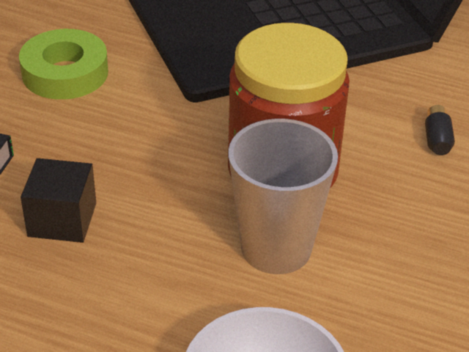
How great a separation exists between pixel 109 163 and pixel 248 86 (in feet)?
0.449

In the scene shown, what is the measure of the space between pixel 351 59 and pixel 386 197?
14.9 cm

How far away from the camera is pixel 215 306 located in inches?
24.48

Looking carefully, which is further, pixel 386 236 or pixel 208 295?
pixel 386 236

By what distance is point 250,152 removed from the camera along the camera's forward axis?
630mm

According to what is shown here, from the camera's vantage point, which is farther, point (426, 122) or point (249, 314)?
point (426, 122)

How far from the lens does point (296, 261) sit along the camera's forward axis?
636 millimetres

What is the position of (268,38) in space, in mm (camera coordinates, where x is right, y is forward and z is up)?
(22, 657, 90)

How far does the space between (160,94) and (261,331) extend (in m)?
0.256

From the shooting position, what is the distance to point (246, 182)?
58.7cm

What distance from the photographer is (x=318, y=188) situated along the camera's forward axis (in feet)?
1.930

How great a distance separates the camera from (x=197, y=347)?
0.566m

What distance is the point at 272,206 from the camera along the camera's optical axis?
1.940 ft

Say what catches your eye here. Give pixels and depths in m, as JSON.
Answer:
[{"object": "plug", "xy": [439, 130], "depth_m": 0.722}]

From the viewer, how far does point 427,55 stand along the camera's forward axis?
0.823 metres

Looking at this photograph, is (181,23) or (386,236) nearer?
(386,236)

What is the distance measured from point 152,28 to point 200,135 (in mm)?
128

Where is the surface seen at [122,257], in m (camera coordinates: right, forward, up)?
(-0.072, 0.650, -0.053)
